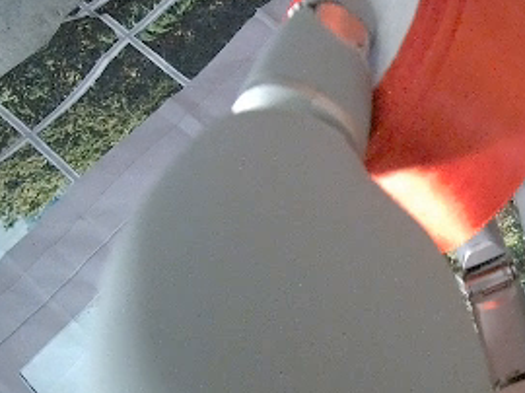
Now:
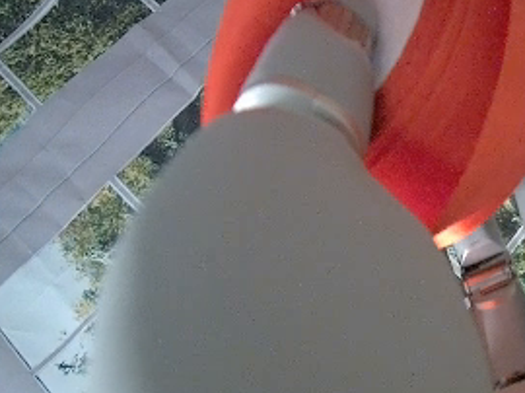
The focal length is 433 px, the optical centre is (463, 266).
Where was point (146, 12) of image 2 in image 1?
[178, 87]
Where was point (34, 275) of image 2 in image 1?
[72, 339]
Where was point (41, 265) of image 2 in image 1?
[80, 329]
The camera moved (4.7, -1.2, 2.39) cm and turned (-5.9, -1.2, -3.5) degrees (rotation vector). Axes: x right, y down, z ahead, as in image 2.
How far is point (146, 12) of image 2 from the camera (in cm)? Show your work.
In image 1: (178, 87)
Lens distortion: small, but non-square pixels can throw off triangulation
Estimated depth ≈ 61.7 cm
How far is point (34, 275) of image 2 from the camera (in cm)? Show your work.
In image 1: (72, 339)
Lens distortion: small, but non-square pixels can throw off triangulation
Estimated depth ≈ 52.6 cm
